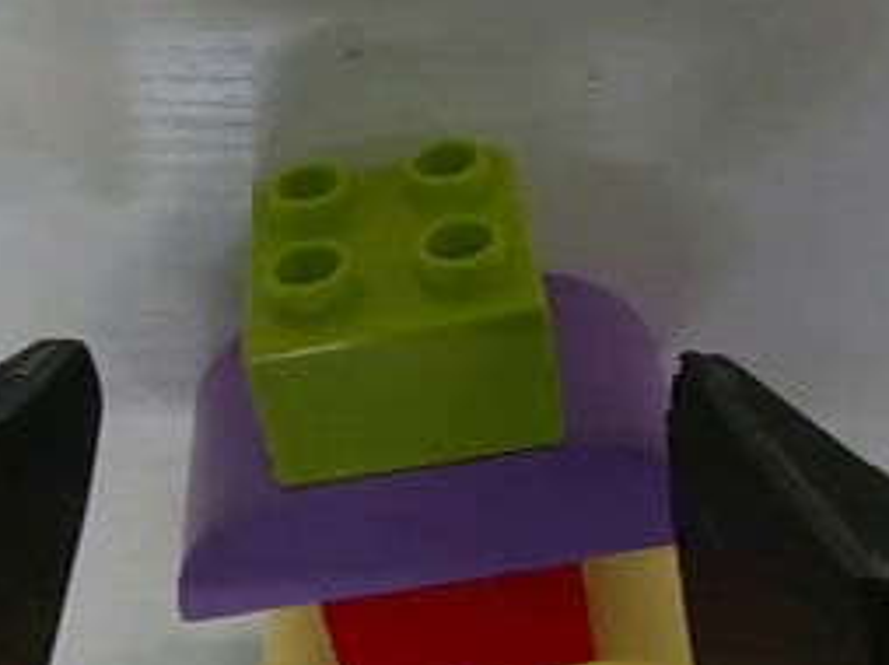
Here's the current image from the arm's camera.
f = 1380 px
Q1. To grasp the lime green brick @ (400, 327), what opening width is needed (centimetres)?
A1. 3.1 cm

Q2. What distance separates the lime green brick @ (400, 327) from the purple brick @ (572, 502) (centimetres)?
A2. 3.0 cm

Q3. Can you tell how far the lime green brick @ (400, 327) is from the camera (centimetres)?
A3. 14.1 cm

